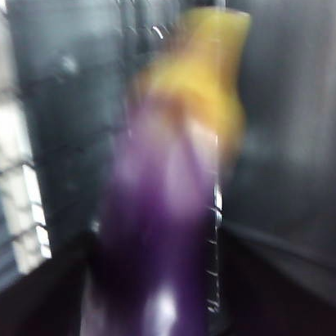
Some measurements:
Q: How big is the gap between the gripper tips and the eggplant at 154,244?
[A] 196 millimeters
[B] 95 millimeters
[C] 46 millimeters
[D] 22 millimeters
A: D
